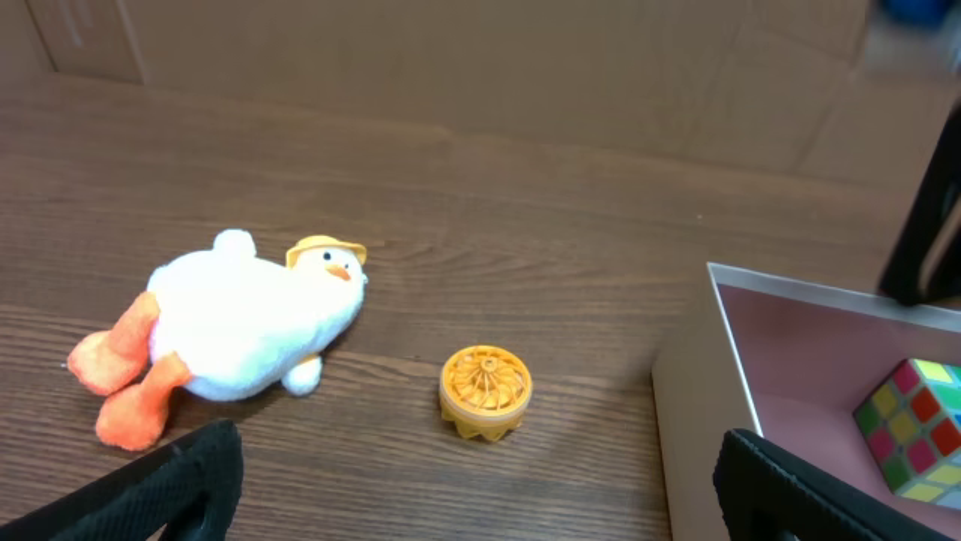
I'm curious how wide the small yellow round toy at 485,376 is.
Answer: 0.050m.
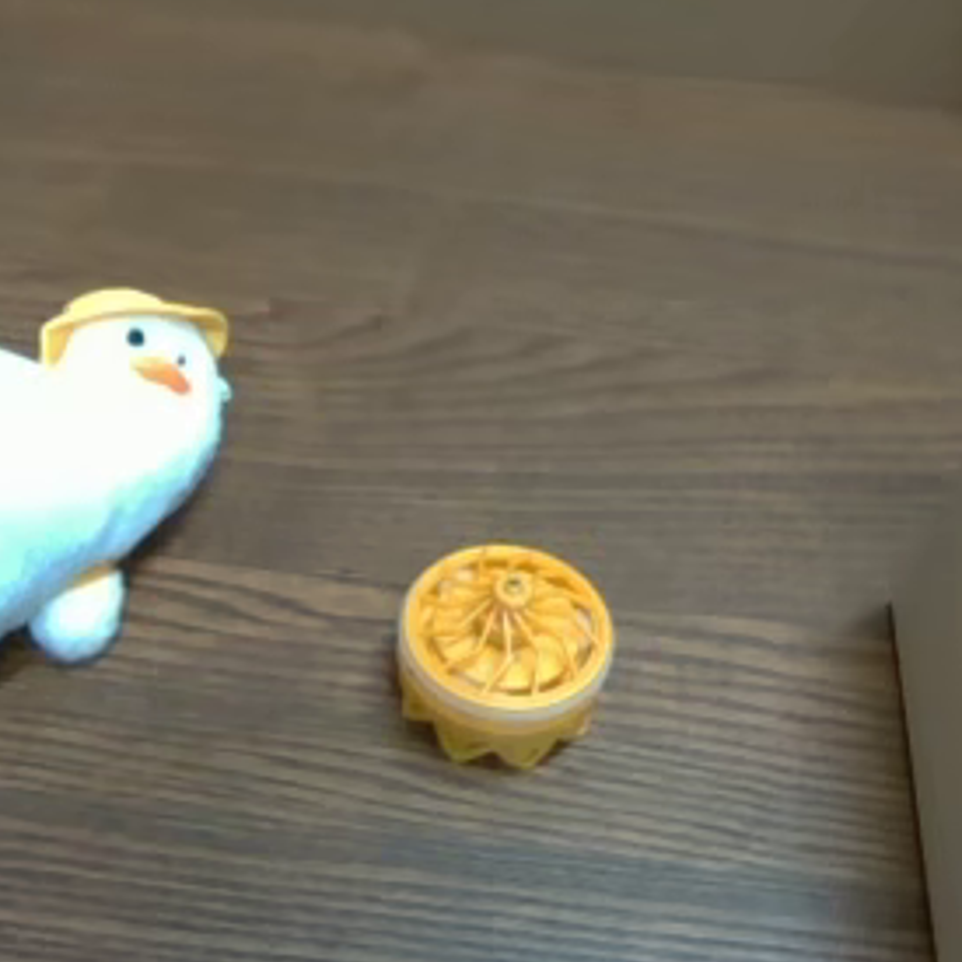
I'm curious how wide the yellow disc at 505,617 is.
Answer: 0.050m.
